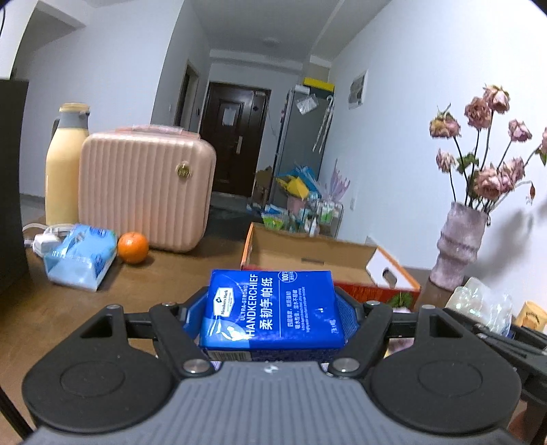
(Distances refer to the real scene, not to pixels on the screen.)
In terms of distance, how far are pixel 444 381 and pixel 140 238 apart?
1.602 feet

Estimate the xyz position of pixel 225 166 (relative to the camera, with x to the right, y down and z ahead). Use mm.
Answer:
(-881, -1161, 4672)

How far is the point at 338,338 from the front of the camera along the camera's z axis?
0.365 feet

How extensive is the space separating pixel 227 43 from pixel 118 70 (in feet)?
6.883

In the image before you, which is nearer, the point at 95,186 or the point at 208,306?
the point at 208,306

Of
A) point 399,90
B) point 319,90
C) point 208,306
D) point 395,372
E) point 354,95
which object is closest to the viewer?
point 395,372

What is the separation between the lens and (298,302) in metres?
0.128

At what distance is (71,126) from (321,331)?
65.5 cm

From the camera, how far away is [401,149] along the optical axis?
4.307 ft

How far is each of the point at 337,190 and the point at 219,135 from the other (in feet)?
9.825

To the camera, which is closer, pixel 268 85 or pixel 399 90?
pixel 399 90

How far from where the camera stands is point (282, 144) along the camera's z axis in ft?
9.566

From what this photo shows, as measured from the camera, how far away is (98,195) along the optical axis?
1.462ft

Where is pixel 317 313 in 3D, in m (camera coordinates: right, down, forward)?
(0.023, 0.042, 0.122)

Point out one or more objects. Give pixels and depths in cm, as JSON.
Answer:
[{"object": "blue handkerchief tissue pack", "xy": [274, 304], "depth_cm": 12.6}, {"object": "cream bottle", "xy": [65, 164], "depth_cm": 43.0}, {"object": "open cardboard box", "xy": [307, 251], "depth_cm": 60.9}, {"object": "orange", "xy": [132, 246], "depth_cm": 41.7}, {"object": "pink ribbed case", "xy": [143, 188], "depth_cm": 45.6}, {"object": "light-blue tissue pack", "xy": [80, 255], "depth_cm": 30.7}]

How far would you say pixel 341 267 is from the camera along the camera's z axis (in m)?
0.613

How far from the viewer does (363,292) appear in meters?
0.391

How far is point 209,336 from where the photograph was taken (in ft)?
0.364
